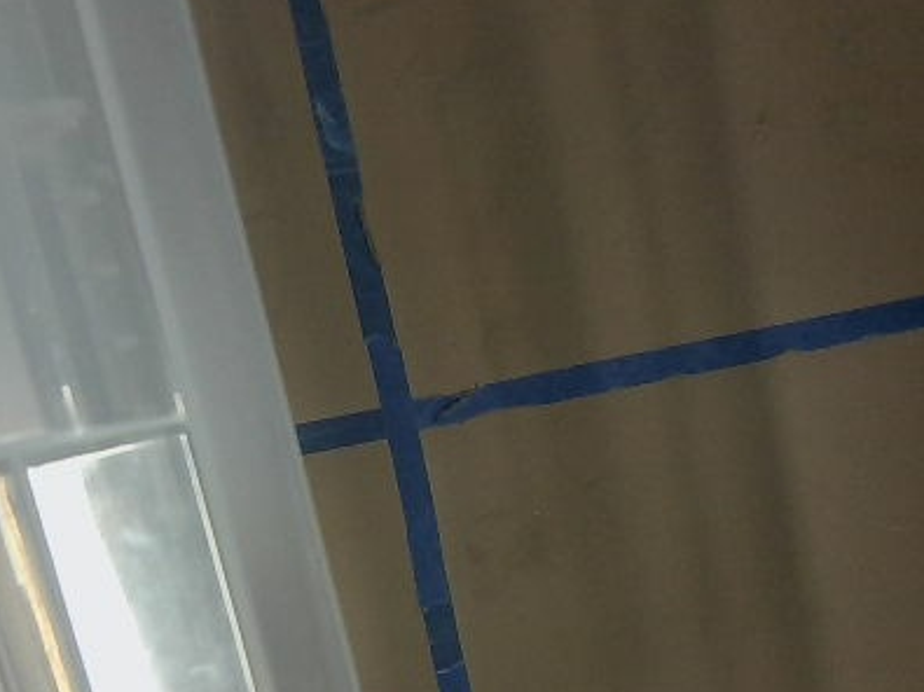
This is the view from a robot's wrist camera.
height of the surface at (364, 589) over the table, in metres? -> 0.000 metres
